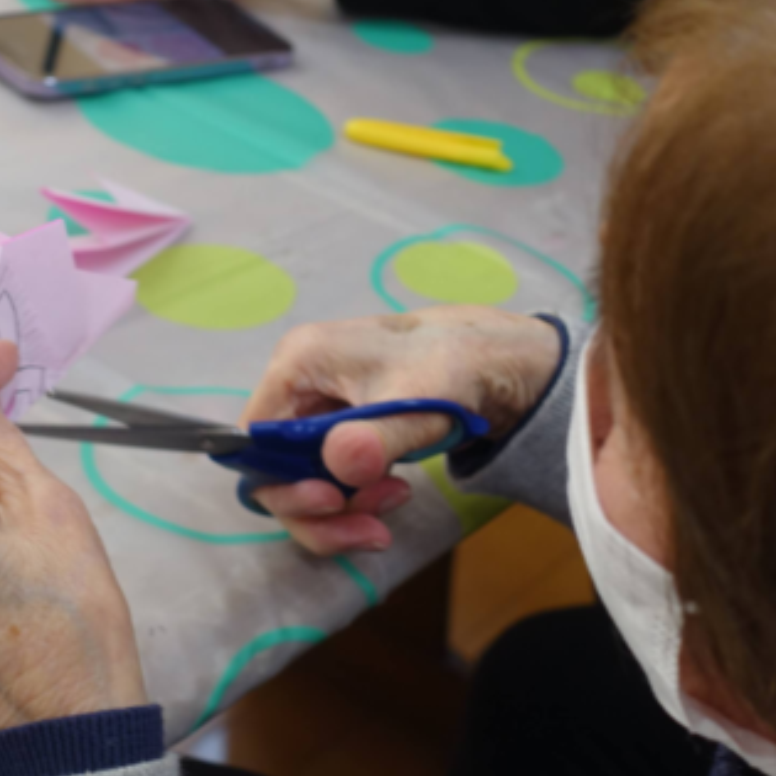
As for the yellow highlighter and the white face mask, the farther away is the yellow highlighter.
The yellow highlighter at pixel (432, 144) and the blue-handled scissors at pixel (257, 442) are 256 mm apart.
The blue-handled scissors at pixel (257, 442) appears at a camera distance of 695 mm.
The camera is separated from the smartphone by 925 mm.
